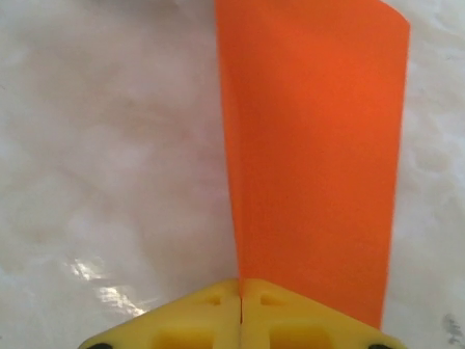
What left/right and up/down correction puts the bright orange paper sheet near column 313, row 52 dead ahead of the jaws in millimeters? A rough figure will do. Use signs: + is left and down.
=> [-28, -37]
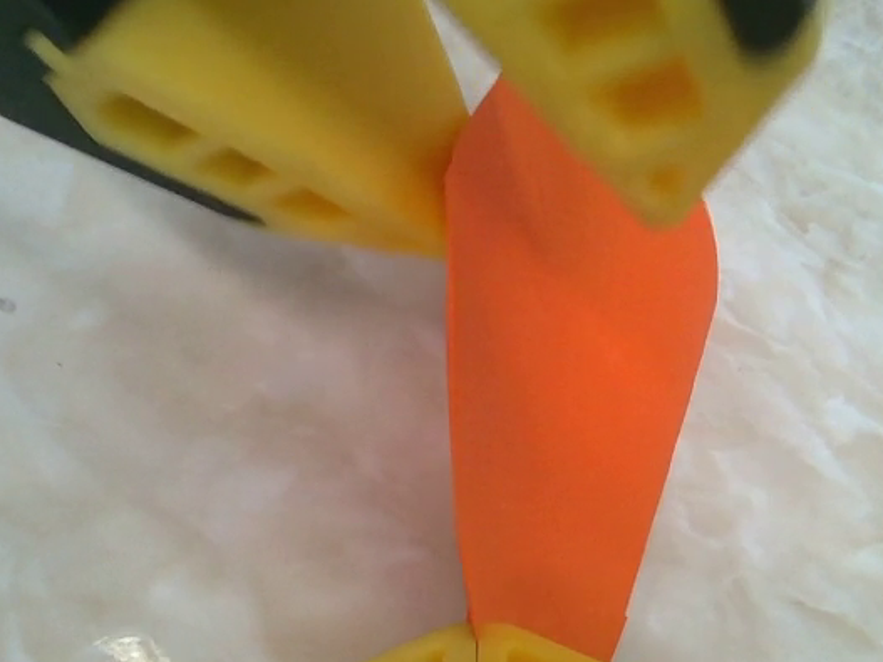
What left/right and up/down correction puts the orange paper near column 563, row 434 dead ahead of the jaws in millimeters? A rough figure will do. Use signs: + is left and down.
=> [-17, -11]
